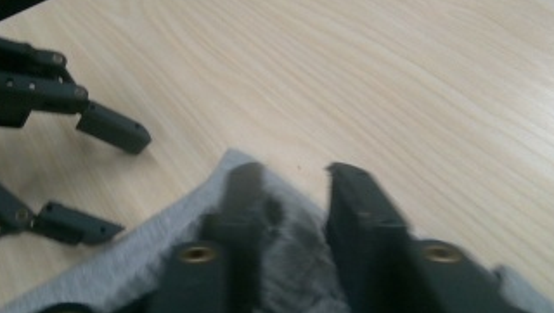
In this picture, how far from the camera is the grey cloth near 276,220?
Somewhere near 18.9cm.
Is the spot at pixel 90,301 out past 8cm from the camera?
yes
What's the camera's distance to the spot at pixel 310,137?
Depth: 23.8cm.
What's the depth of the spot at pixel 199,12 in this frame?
That's 31.9cm.
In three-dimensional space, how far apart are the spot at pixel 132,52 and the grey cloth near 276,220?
~19.6cm
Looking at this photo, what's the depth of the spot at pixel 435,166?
22.0cm, roughly.
